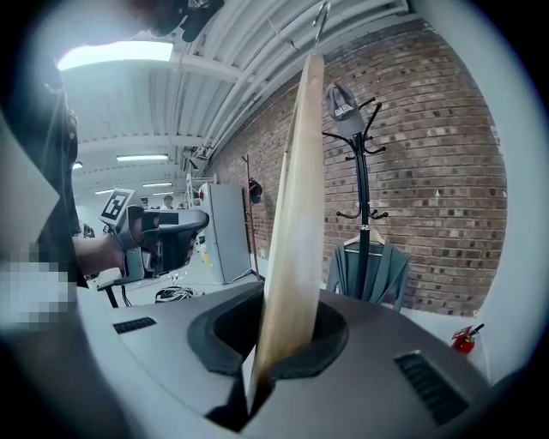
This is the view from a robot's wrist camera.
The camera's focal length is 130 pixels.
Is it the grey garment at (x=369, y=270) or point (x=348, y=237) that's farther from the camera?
Point (x=348, y=237)
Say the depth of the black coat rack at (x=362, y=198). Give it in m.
0.560 metres
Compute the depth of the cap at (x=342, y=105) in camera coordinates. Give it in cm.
39.2 centimetres
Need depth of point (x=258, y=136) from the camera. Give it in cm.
157.6 centimetres
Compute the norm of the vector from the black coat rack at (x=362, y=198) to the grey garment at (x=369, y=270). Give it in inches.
16.6 inches
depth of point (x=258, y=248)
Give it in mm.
1932 millimetres
